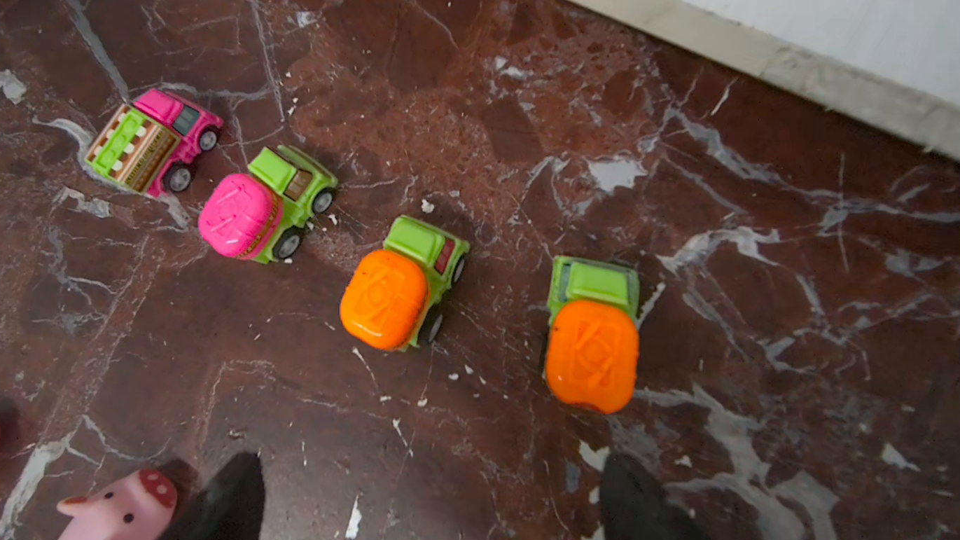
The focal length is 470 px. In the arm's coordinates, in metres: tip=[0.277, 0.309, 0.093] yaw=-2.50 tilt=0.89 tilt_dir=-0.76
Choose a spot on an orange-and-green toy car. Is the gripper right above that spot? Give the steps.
Orange-and-green toy car: pixel (403, 279)
Going straight down, the gripper lands at: (468, 450)
Error right in the picture ≈ -0.015 m
Error up in the picture ≈ 0.050 m
Picture right, in the arm's axes = (cos(yaw), sin(yaw)) = (cos(-2.50), sin(-2.50)) = (-0.801, -0.598)
Picture up, in the arm's axes = (-sin(yaw), cos(yaw)) = (0.598, -0.801)
Move = error right × picture right + error up × picture up = -0.015 × (-0.801, -0.598) + 0.050 × (0.598, -0.801) = (0.042, -0.031) m
New position = tip + move = (0.277, 0.309) + (0.042, -0.031) = (0.319, 0.278) m
Distance to move = √(0.042² + (-0.031)²) = 0.052 m
Lined up (within 0.02 m)? 0.052 ≥ 0.02, so no
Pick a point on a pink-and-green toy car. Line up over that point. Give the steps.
Pink-and-green toy car: pixel (263, 203)
Going straight down, the gripper lands at: (468, 450)
Error right in the picture ≈ -0.073 m
Error up in the picture ≈ 0.082 m
Picture right, in the arm's axes = (cos(yaw), sin(yaw)) = (cos(-2.50), sin(-2.50)) = (-0.801, -0.598)
Picture up, in the arm's axes = (-sin(yaw), cos(yaw)) = (0.598, -0.801)
Move = error right × picture right + error up × picture up = -0.073 × (-0.801, -0.598) + 0.082 × (0.598, -0.801) = (0.108, -0.022) m
New position = tip + move = (0.277, 0.309) + (0.108, -0.022) = (0.385, 0.287) m
Distance to move = √(0.108² + (-0.022)²) = 0.110 m
Lined up already (within 0.02 m)? 0.110 ≥ 0.02, so no
